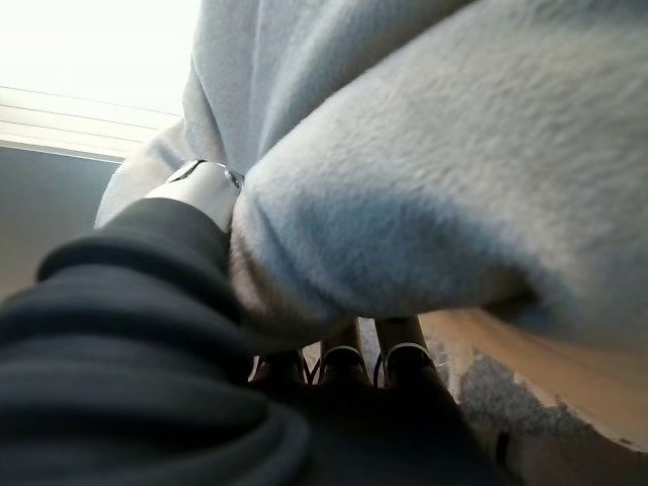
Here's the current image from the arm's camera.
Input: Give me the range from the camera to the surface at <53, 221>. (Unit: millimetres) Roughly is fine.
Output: 793 millimeters
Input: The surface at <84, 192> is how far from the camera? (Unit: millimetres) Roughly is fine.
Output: 807 millimeters
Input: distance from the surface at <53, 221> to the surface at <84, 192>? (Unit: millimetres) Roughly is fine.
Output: 99 millimeters
